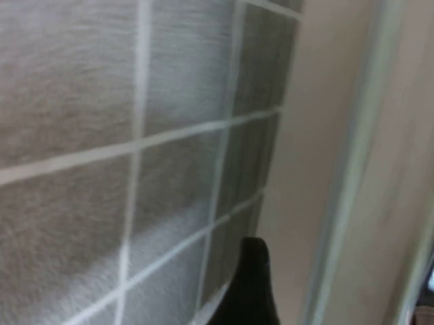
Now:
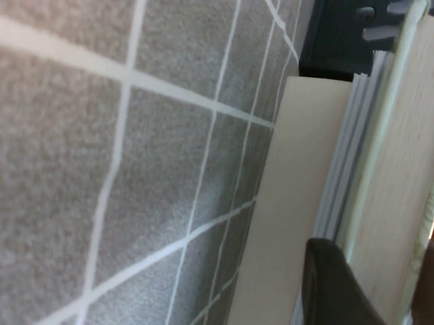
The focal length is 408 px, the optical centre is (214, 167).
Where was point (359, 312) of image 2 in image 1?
on the gripper
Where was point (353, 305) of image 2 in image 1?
on the gripper
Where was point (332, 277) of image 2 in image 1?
on the gripper
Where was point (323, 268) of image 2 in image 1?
on the gripper
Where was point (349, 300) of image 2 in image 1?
on the gripper
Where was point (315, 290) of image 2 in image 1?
on the gripper
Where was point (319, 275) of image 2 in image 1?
on the gripper
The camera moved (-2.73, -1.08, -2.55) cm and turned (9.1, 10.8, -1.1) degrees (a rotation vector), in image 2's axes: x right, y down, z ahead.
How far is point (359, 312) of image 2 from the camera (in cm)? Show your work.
Same point in image 1: it moves with the camera, so can't triangulate
Estimated depth ≈ 7.5 cm
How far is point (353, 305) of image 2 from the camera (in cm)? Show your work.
Same point in image 1: it moves with the camera, so can't triangulate
Estimated depth ≈ 7.8 cm
